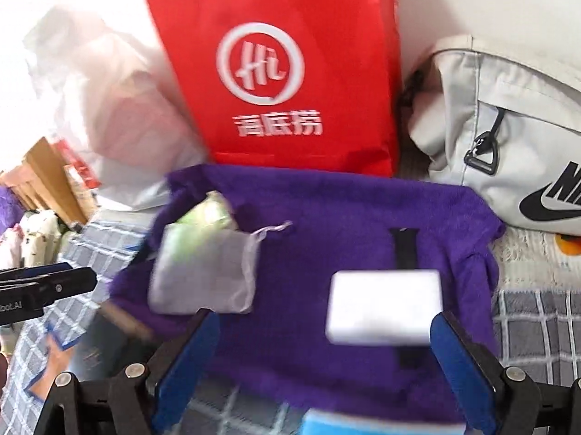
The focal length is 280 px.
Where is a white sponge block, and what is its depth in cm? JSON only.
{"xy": [383, 307], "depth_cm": 19.0}
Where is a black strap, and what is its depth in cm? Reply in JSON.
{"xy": [404, 245], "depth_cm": 25.8}
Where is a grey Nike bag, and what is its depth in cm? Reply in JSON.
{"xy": [549, 144], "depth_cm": 17.9}
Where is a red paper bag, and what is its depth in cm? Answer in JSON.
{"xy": [291, 70], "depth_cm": 21.6}
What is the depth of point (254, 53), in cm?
20.8
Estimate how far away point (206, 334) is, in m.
0.091
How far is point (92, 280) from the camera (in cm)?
15.9
